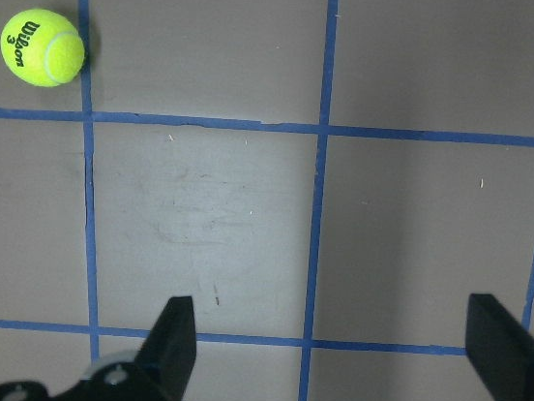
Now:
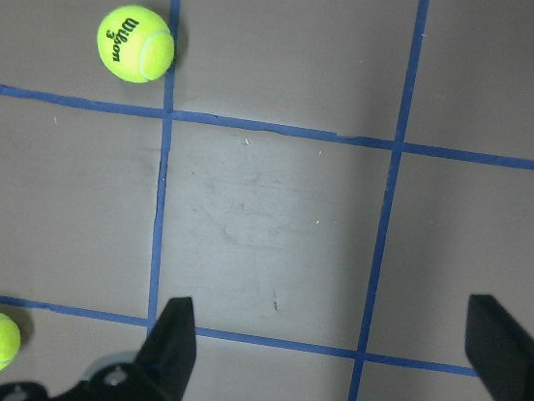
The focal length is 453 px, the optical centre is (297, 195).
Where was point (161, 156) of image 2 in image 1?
[85, 159]
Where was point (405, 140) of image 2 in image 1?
[330, 123]
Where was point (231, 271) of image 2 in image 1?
[170, 270]
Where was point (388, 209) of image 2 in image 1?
[320, 194]
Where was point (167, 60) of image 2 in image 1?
[76, 61]
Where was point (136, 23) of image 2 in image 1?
[37, 26]
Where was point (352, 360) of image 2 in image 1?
[299, 348]
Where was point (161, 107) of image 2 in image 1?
[79, 109]
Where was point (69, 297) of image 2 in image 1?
[7, 311]
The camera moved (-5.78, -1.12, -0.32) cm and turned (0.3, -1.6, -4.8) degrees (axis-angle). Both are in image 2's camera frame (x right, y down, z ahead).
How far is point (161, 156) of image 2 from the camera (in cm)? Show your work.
Same point in image 1: (85, 159)
Lens distortion: small
Corrected for the turn = (85, 159) rotated by (-0.3, 1.6, 4.8) degrees = (104, 145)
Disparity in x = 104 − 161 = -57 px
Pixels from centre = 104 − 297 = -193 px
Depth = (focal length × move right − pixels from centre × move ahead) ÷ disparity = (453 × (-5.78) − (-193) × (-0.32)) ÷ (-57) = (-2618.34 − 61.76) ÷ (-57) = -2680.1 ÷ (-57) = 47.0 cm
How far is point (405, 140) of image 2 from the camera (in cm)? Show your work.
Same point in image 1: (330, 123)
Lens distortion: small
Corrected for the turn = (330, 123) rotated by (-0.3, 1.6, 4.8) degrees = (349, 129)
Disparity in x = 349 − 405 = -56 px
Pixels from centre = 349 − 297 = 52 px
Depth = (focal length × move right − pixels from centre × move ahead) ÷ disparity = (453 × (-5.78) − 52 × (-0.32)) ÷ (-56) = (-2618.34 − (-16.64)) ÷ (-56) = -2601.7 ÷ (-56) = 46.5 cm
